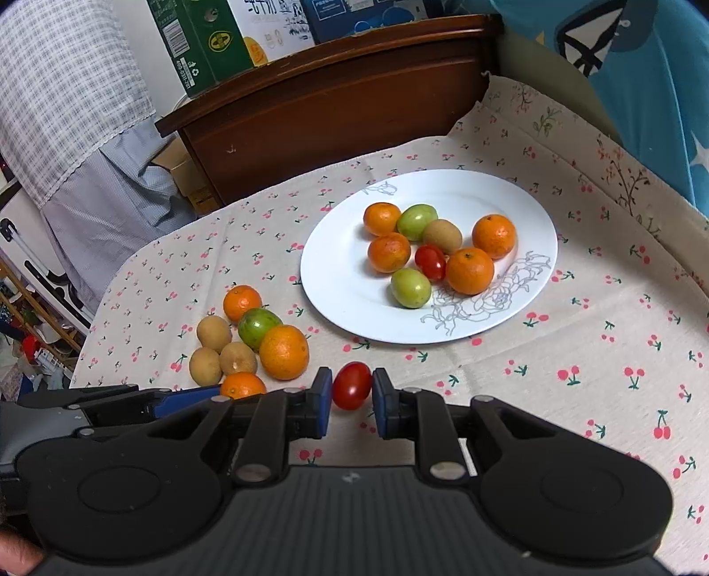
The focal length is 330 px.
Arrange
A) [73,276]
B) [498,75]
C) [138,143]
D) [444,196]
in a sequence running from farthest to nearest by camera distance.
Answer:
1. [73,276]
2. [138,143]
3. [498,75]
4. [444,196]

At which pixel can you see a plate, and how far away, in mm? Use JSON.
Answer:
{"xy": [337, 301], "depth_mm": 231}

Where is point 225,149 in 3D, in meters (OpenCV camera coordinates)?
(-0.183, -0.218, 0.428)

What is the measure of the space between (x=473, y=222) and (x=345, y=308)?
0.429 ft

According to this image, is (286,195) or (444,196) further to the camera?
(286,195)

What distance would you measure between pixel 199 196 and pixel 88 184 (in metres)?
0.254

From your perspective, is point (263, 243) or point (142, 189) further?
point (142, 189)

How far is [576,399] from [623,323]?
0.065m

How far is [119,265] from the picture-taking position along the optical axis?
23.95 inches

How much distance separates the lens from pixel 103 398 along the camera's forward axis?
0.148 m

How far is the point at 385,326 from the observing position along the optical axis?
203mm

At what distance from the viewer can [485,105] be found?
1.110 ft

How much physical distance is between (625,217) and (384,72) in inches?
12.72

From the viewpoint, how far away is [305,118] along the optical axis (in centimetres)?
39.5

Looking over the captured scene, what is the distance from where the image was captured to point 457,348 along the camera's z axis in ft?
0.617

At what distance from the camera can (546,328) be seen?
17.5 centimetres

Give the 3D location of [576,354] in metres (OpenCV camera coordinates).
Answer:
(0.131, 0.032, 0.156)

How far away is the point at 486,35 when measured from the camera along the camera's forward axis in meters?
0.284

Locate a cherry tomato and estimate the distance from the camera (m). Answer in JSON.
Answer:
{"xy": [430, 262], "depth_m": 0.218}

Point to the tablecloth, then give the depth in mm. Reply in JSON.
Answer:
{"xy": [576, 337], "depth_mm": 163}
